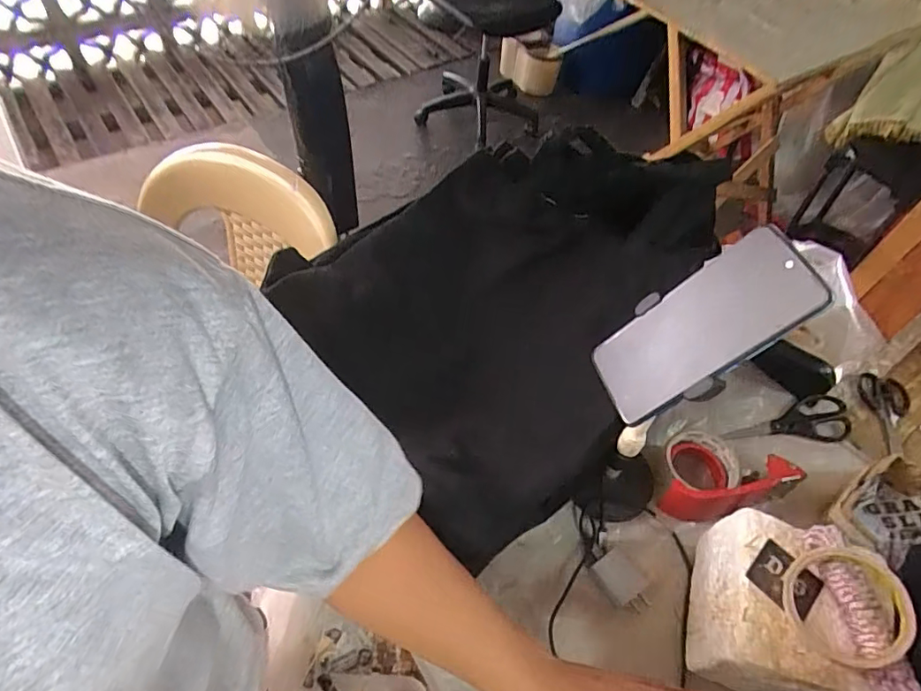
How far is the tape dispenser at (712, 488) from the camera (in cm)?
63.2
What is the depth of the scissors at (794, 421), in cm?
70.1
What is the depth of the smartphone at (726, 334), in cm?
39.0
